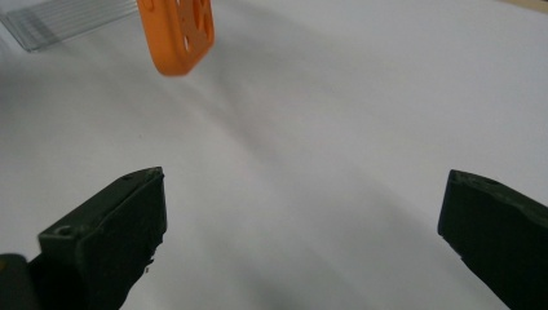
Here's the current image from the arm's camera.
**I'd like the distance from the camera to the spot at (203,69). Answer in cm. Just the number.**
23.7

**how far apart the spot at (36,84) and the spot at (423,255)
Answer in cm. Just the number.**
30.4

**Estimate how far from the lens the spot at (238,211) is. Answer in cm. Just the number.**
15.6

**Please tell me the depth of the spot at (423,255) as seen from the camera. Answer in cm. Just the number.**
13.9

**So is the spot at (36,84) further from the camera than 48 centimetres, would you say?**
No

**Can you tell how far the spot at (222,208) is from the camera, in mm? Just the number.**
158

